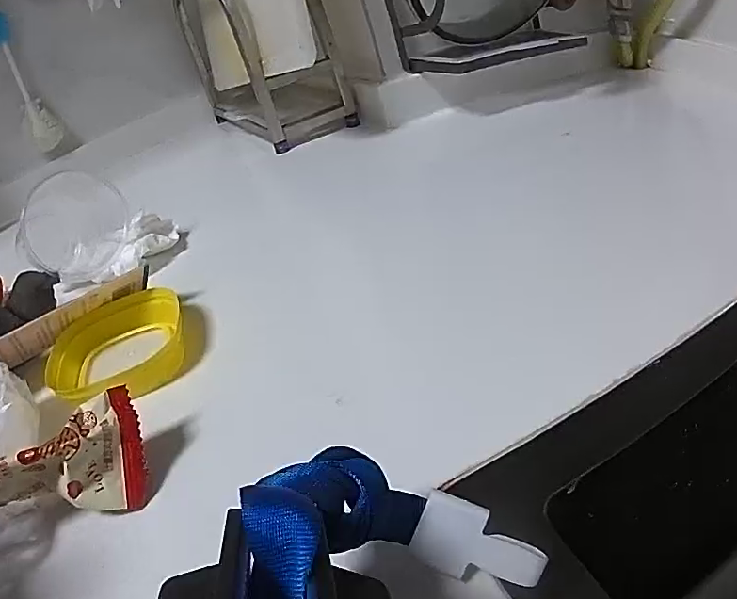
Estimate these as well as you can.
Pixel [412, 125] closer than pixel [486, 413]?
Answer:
no
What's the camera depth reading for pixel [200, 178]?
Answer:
I'd say 49.2 cm.
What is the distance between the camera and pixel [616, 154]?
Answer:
Looks like 36.2 cm.
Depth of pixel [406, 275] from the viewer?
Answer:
28.3 cm or so.
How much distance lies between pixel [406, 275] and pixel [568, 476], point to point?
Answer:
Close to 13.9 cm.
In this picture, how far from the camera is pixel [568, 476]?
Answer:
Estimated at 16.9 cm.
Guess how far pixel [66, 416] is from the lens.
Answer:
Maybe 23.9 cm.
